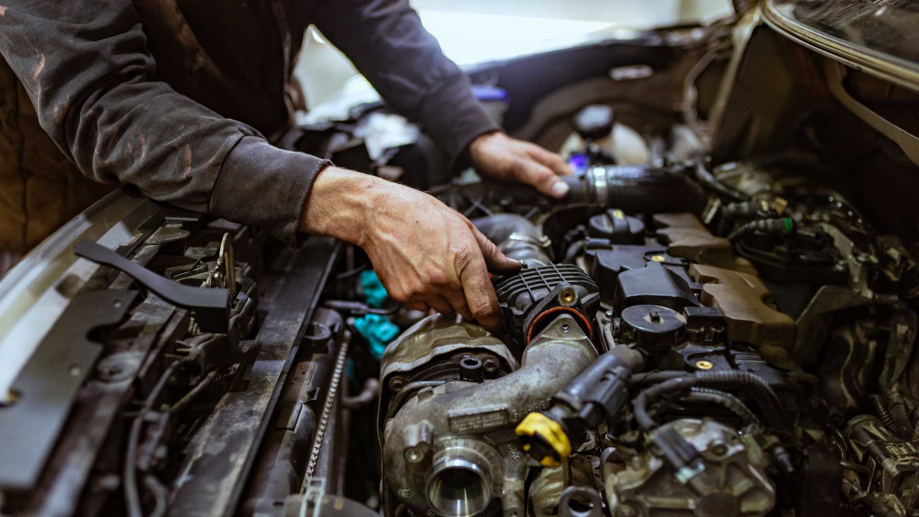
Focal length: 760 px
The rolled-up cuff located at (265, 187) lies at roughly 69.7 cm from the camera.
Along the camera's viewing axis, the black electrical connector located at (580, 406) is 54.5 cm out.
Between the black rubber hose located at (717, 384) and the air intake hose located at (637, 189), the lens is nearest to the black rubber hose.
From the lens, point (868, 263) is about 76.1 cm away.
